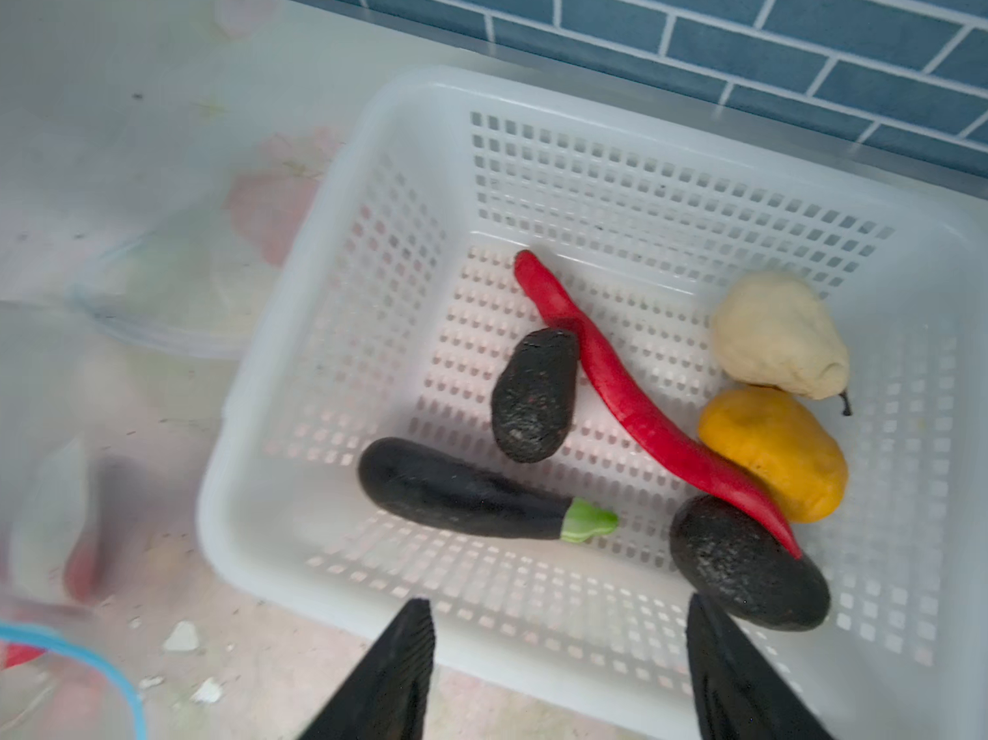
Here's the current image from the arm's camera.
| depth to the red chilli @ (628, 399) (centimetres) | 27.4 |
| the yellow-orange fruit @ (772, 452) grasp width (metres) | 0.047 |
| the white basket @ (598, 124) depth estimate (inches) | 9.6 |
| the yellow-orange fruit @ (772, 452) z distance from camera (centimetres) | 23.5 |
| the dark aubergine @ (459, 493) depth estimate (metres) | 0.258 |
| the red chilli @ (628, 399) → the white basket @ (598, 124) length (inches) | 5.9 |
